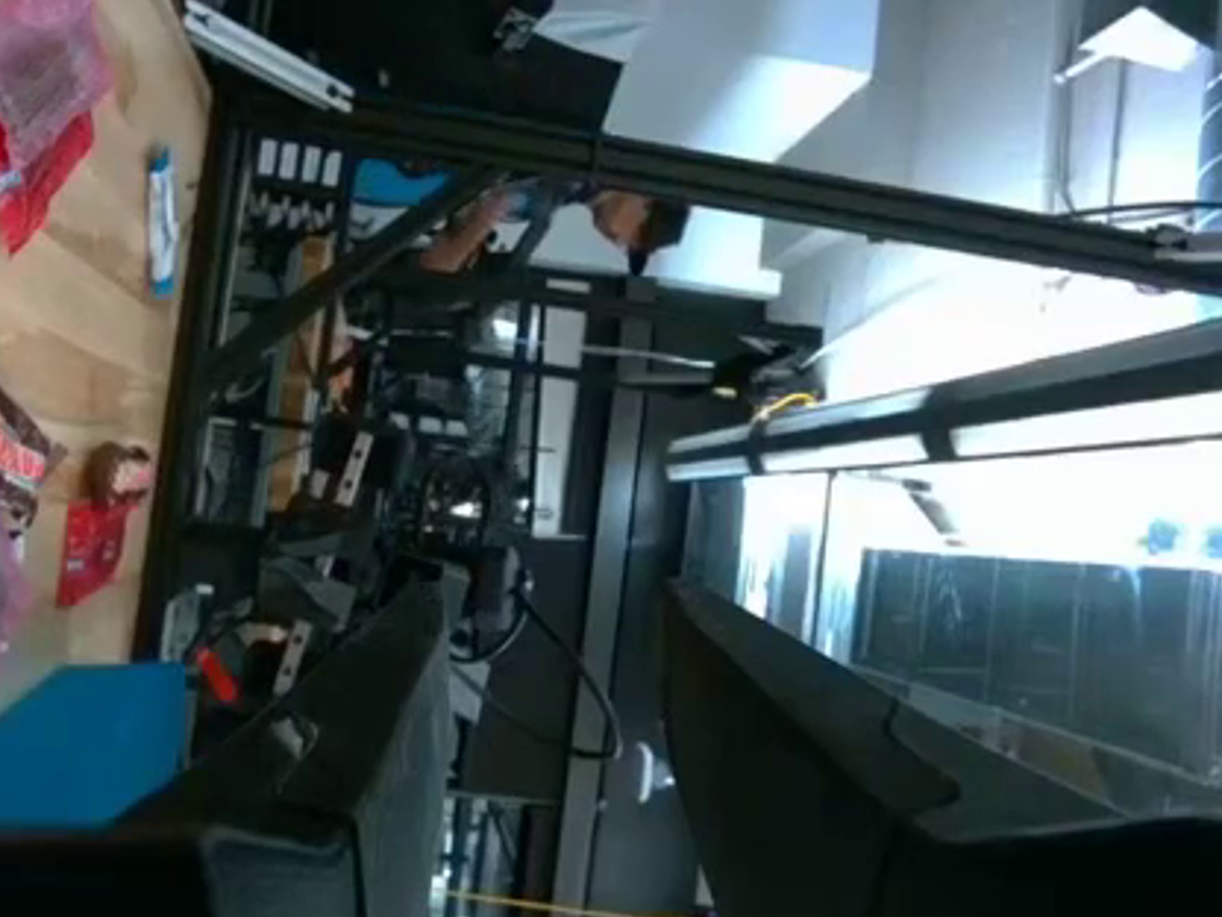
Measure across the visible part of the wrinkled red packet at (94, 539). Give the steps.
Real size ≈ 5.5 cm
Edges: (87, 598), (99, 508)
Size in the image = √((99 − 87)² + (598 − 508)²) = 91 px
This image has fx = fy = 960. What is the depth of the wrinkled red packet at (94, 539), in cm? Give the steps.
Distance from the camera = focal length × real size / size in the image = 960 × 5.5 / 91 = 58.0 cm
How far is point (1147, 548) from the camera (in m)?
1.897
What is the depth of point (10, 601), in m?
0.421
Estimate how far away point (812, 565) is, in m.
3.291
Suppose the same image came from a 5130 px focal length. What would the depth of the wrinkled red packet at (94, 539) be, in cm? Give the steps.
Distance from the camera = focal length × real size / size in the image = 5130 × 5.5 / 91 = 310.1 cm
